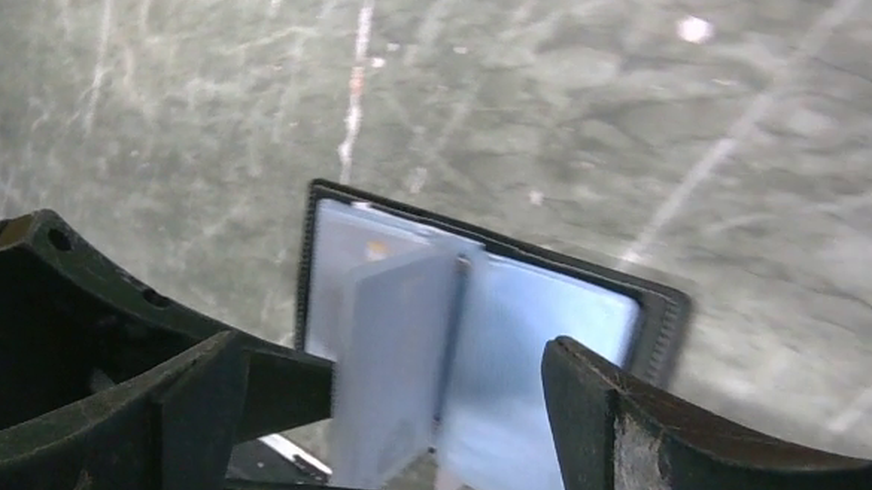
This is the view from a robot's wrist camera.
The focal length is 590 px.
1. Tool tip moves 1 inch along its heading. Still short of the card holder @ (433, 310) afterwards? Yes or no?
yes
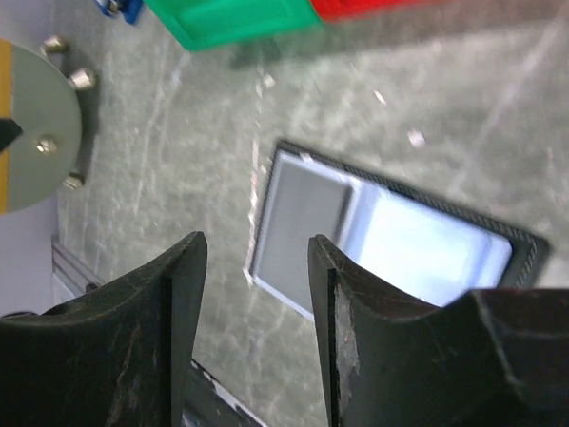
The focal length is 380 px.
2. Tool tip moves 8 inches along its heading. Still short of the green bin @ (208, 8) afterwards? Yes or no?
no
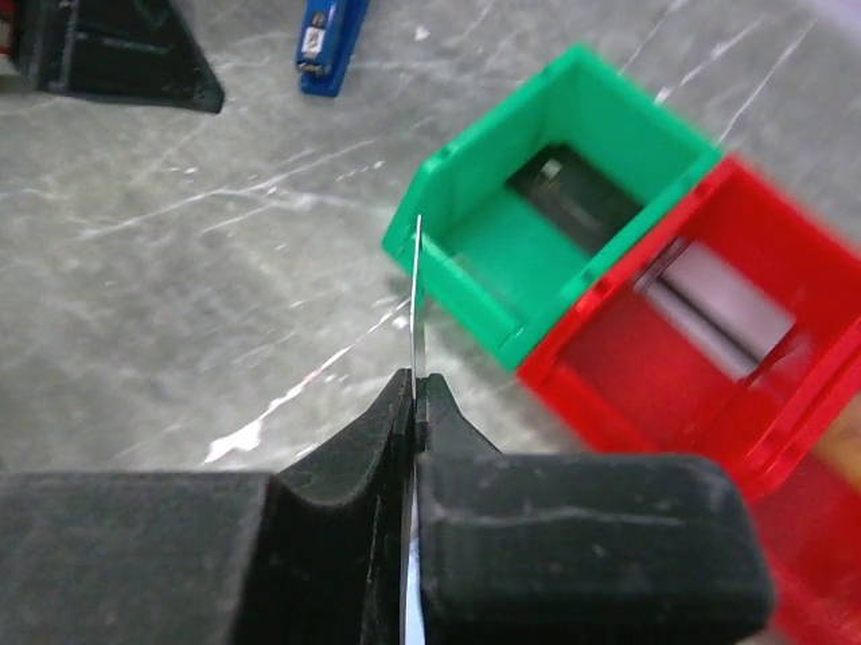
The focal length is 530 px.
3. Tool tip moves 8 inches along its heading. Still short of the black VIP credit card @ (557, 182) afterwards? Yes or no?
yes
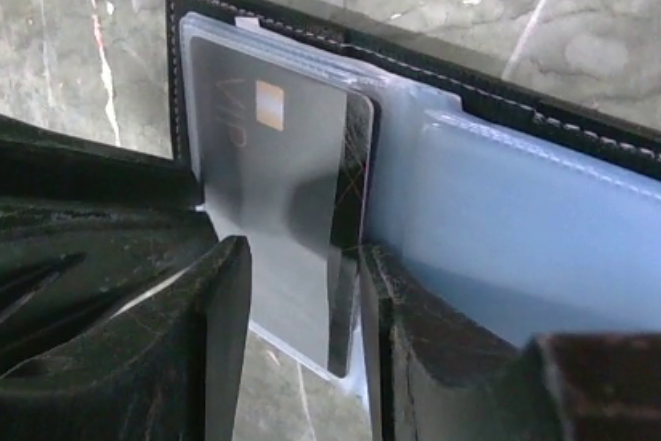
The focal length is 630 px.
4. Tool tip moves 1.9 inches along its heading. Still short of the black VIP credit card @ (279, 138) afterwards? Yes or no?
no
